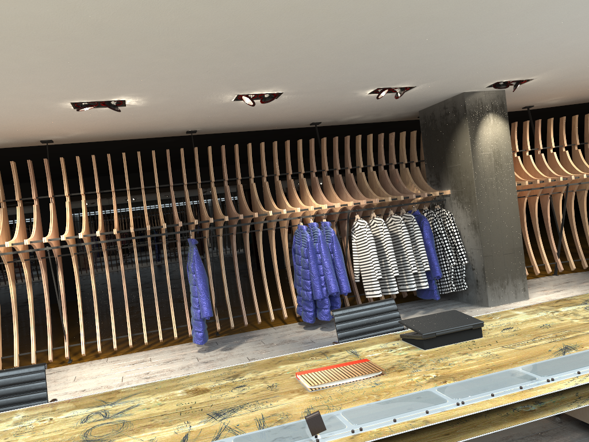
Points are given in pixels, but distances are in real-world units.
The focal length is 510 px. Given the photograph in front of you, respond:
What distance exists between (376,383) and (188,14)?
2.34 meters

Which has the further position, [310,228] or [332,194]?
[332,194]

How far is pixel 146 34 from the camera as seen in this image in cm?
331

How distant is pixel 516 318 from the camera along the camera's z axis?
2983 millimetres

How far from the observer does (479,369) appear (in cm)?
222

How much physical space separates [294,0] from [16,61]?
1.99 metres

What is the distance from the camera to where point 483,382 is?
6.73ft

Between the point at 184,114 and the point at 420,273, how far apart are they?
3.58m

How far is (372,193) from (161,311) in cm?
454

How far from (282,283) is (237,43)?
7.83 meters

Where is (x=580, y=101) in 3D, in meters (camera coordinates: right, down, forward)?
(4.79, -1.85, 8.55)

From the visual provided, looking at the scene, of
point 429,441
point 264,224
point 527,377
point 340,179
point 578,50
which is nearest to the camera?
point 429,441

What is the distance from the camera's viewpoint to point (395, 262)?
6.39 meters

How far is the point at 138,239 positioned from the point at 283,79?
934cm

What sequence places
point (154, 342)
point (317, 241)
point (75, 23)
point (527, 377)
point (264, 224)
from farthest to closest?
point (264, 224) → point (154, 342) → point (317, 241) → point (75, 23) → point (527, 377)

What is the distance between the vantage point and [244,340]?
249 inches

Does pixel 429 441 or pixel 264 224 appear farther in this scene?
pixel 264 224

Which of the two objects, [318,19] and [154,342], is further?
[154,342]

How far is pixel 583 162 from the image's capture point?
8.07 metres

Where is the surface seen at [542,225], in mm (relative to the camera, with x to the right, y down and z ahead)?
(8551, 470, 17571)

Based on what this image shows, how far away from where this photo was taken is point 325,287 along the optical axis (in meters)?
6.26

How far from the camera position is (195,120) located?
6.33 m

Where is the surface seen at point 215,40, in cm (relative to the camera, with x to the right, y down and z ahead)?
(-55, -120, 358)
